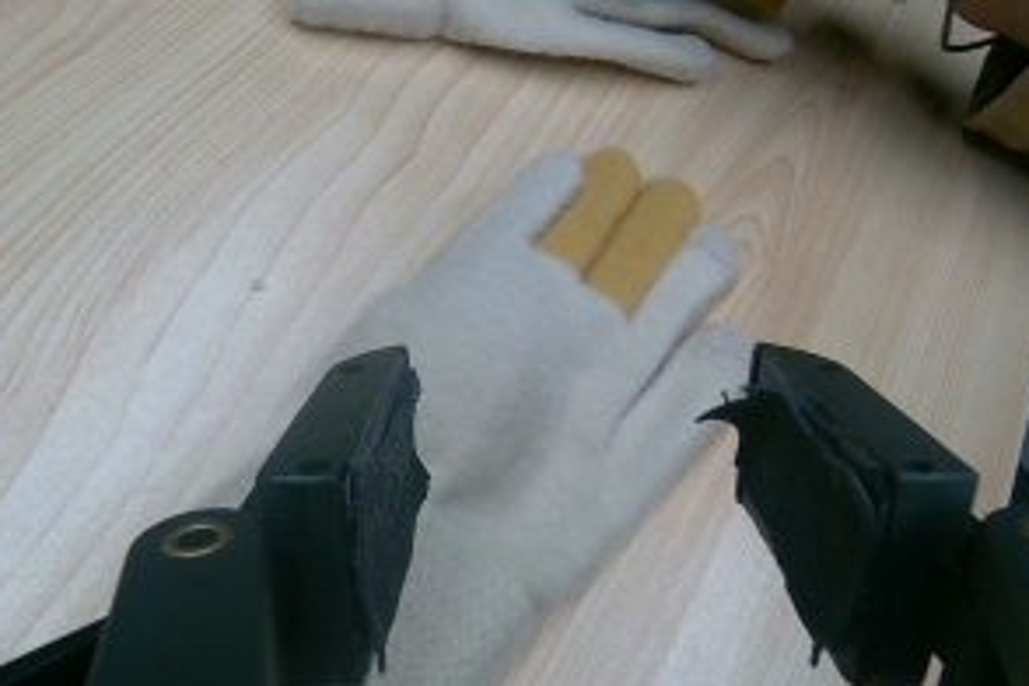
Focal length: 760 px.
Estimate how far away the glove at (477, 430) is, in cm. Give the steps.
Actual span ≈ 9.4 cm
Edge pixels: (358, 323), (613, 552)
Span in pixels = √((613 − 358)² + (552 − 323)²) = 343 px
Distance from the camera = focal length × actual span / span in pixels = 760 × 9.4 / 343 = 20.8 cm
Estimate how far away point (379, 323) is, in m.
0.211
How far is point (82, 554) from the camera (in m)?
0.176
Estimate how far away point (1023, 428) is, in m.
0.262
